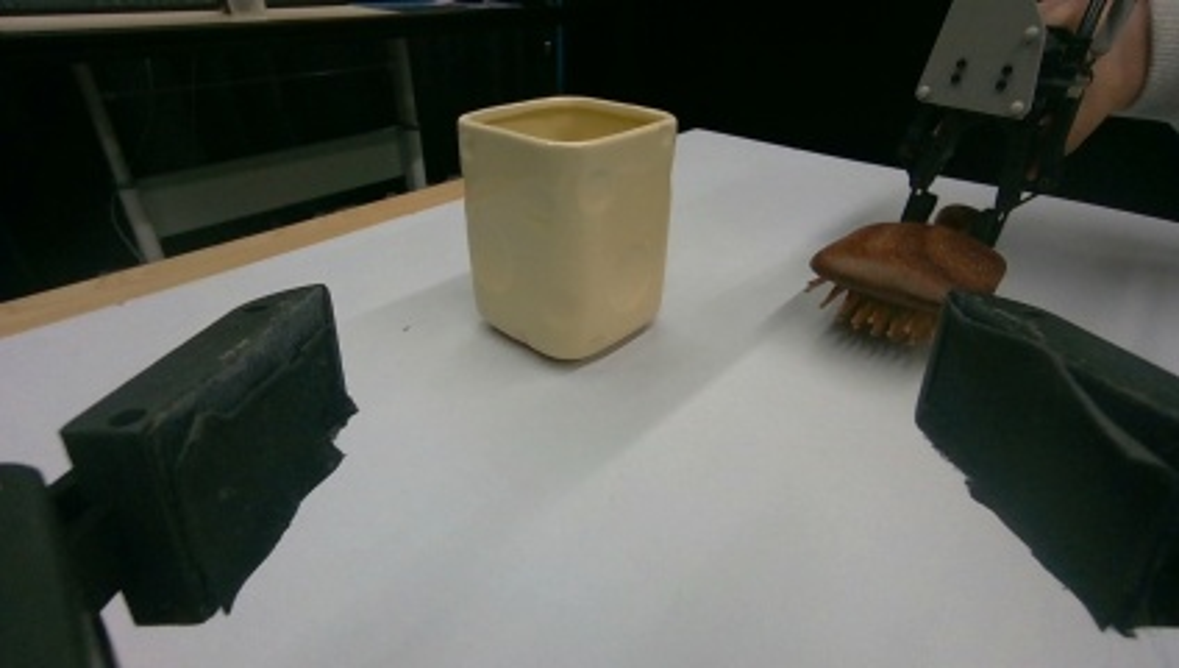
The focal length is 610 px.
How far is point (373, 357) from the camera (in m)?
0.307
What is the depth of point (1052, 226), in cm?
47.4
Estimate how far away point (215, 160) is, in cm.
173.0
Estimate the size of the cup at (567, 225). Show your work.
Physical size ≈ 13.8 cm
Edges: (567, 98), (567, 357)
Size in pixels = 357 - 98 = 259 px
